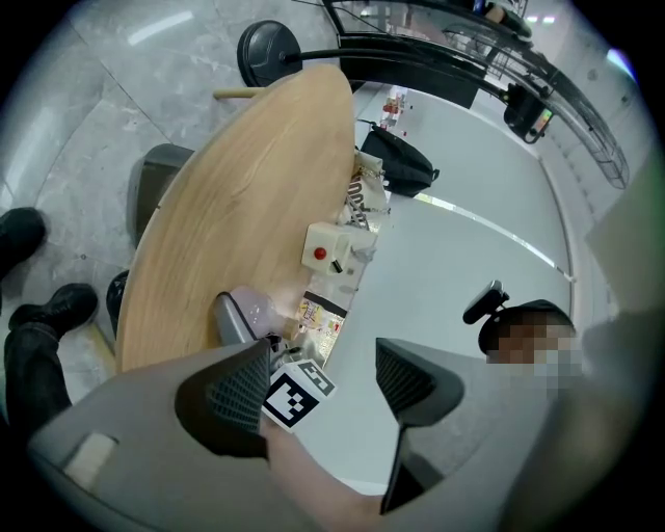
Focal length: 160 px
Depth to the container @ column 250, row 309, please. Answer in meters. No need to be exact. 0.21
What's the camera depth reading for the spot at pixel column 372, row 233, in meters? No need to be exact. 0.65
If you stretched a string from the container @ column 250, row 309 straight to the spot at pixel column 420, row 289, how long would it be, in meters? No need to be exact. 0.80
